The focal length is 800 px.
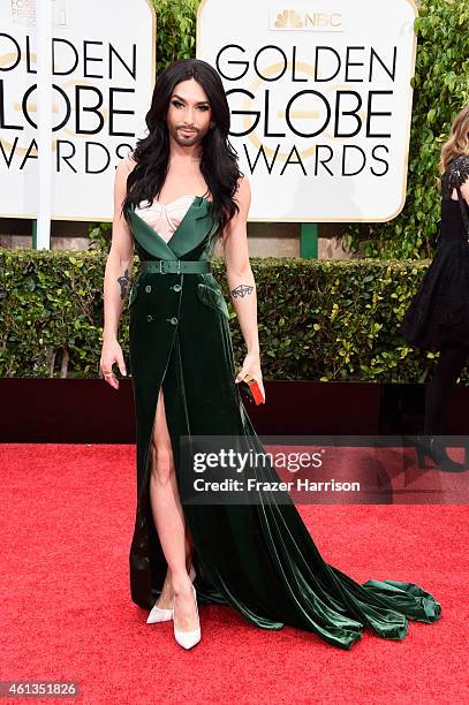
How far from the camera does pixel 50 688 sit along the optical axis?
2207 mm

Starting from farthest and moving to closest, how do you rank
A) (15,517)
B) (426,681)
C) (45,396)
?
(45,396), (15,517), (426,681)

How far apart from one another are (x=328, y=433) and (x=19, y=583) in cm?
254

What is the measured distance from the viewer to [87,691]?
7.21 ft

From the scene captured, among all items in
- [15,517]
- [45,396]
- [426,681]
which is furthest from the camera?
[45,396]

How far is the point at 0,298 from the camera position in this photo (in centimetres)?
477

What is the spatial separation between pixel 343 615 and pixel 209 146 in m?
1.56

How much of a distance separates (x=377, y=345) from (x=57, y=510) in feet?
7.42

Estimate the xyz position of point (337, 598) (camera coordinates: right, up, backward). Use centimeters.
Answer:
(34, -81, -265)

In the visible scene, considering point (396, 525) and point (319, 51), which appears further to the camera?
point (319, 51)

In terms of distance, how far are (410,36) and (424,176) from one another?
2.94ft

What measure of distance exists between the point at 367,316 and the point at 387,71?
63.0 inches

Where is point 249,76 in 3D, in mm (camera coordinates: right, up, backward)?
(96, 1762, -5105)

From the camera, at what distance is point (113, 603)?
2760mm

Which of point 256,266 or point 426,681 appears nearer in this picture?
point 426,681

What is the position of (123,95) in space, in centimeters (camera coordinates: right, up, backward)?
(-70, 164, -508)

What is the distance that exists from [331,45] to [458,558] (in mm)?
3356

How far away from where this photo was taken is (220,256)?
526cm

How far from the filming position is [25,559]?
3107mm

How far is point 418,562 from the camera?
10.4 feet

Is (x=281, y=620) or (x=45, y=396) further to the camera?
(x=45, y=396)

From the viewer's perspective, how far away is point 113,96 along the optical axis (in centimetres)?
507

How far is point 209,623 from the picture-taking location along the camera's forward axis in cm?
262
